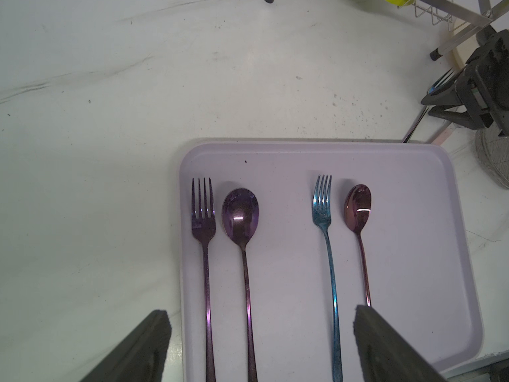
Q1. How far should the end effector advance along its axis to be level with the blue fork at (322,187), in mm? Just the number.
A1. 185

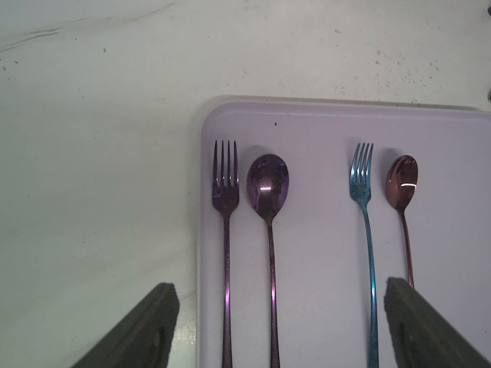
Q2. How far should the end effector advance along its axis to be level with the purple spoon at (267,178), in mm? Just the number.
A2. 123

